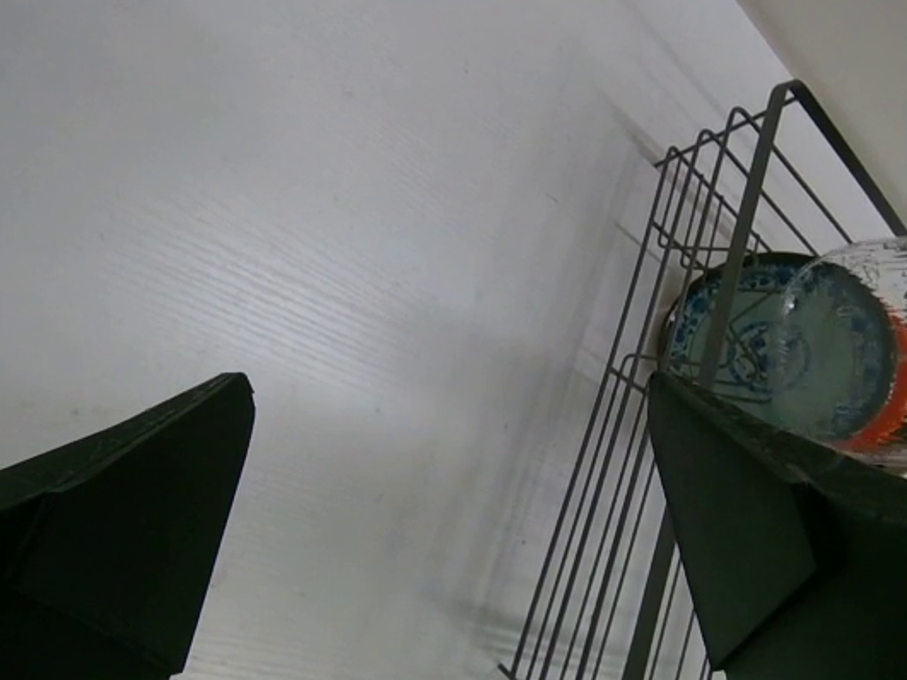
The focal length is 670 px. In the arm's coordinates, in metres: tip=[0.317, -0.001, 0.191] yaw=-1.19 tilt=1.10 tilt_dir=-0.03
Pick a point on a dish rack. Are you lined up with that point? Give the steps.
Dish rack: at (608, 644)
Where the gripper would land if it went straight down: (203, 374)
Offset right in the picture: about 0.276 m
Offset up in the picture: about -0.191 m
Picture right, in the arm's axes = (cos(yaw), sin(yaw)) = (cos(-1.19), sin(-1.19)) = (0.372, -0.928)
Picture up, in the arm's axes = (-sin(yaw), cos(yaw)) = (0.928, 0.372)
Move = offset right * picture right + offset up * picture up = 0.276 * (0.372, -0.928) + (-0.191) * (0.928, 0.372) = (-0.075, -0.327) m
New position = tip + move = (0.317, -0.001) + (-0.075, -0.327) = (0.242, -0.328) m
Distance to move = sqrt((-0.075)^2 + (-0.327)^2) = 0.335 m
Lined up (within 0.02 m)? 0.335 >= 0.02, so no
